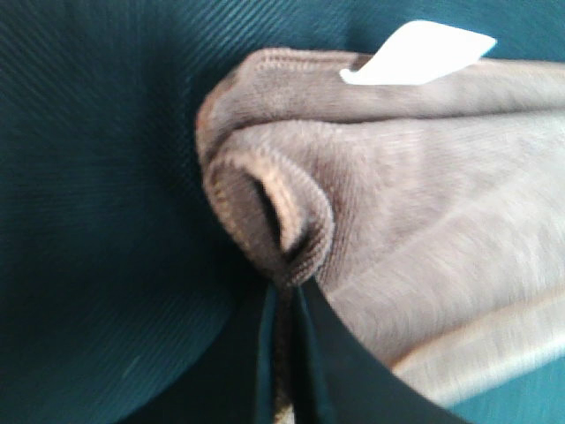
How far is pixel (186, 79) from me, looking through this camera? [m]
~0.117 m
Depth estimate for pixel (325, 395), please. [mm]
~66 mm
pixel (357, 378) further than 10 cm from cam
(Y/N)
N
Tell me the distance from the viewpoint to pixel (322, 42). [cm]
~13.2 cm
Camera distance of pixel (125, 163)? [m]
~0.115 m
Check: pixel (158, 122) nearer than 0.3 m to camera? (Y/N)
Y
